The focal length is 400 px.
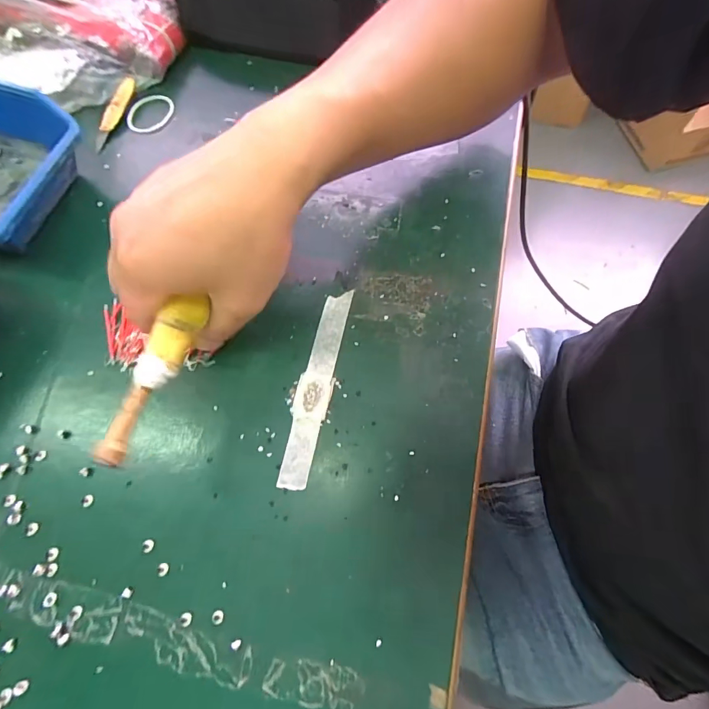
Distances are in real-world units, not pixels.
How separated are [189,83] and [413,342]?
0.320 meters

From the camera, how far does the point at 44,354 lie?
296mm

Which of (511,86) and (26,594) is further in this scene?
(511,86)

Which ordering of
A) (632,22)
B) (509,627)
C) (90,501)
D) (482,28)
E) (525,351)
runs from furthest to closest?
(525,351)
(509,627)
(90,501)
(482,28)
(632,22)

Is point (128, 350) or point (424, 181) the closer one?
point (128, 350)

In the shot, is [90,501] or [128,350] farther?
[128,350]

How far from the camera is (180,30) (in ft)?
1.270

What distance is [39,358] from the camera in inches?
11.61

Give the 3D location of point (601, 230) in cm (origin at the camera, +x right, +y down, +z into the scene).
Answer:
(79.9, -39.6, 125.0)

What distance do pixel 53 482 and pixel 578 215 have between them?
1.462 m

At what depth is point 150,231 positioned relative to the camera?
20.6cm

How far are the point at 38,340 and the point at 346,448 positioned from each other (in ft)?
0.759

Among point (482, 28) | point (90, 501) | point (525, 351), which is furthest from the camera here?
point (525, 351)

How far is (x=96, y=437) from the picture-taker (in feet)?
0.887

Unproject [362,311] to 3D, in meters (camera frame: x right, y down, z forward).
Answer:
(0.007, -0.030, 0.292)

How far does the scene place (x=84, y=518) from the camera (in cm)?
25.0

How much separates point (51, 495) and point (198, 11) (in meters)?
0.403

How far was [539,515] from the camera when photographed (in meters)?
0.324

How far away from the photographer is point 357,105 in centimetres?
21.0

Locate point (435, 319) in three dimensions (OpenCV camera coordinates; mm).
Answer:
(60, -25, 287)

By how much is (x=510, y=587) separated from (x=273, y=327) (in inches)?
12.02

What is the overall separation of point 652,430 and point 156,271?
0.307 meters

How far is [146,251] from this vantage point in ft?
0.675
